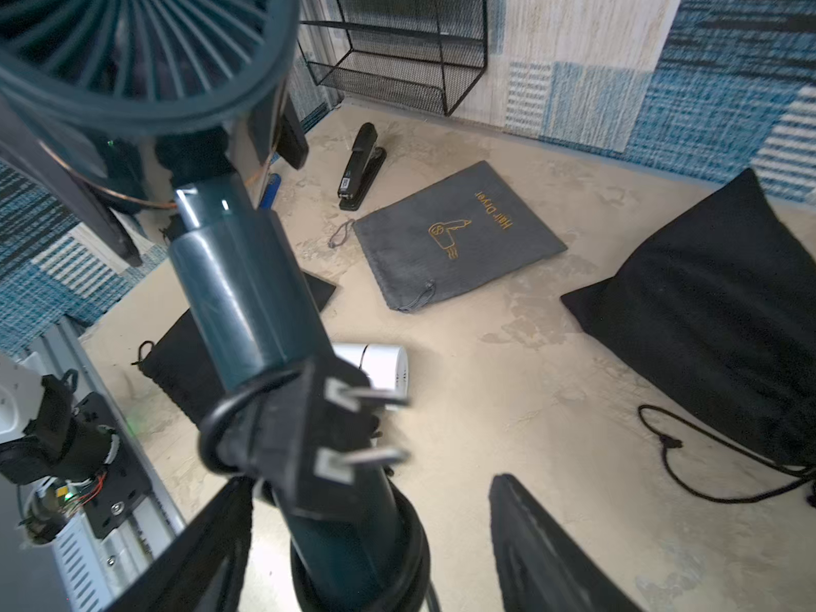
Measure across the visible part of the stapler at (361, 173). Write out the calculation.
Real size ≈ 15.4 cm
Opposite edges: (348, 211), (376, 130)
Size in the image = √((376 - 348)² + (211 - 130)²) = 86 px
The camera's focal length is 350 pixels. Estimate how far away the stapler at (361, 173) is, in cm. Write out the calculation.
Distance = focal length · real size / size in the image = 350 · 15.4 / 86 = 62.7 cm
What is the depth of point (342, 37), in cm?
74.8
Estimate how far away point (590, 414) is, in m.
0.364
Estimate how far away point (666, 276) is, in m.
0.346
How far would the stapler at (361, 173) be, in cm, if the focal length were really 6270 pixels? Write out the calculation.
Distance = focal length · real size / size in the image = 6270 · 15.4 / 86 = 1122.8 cm
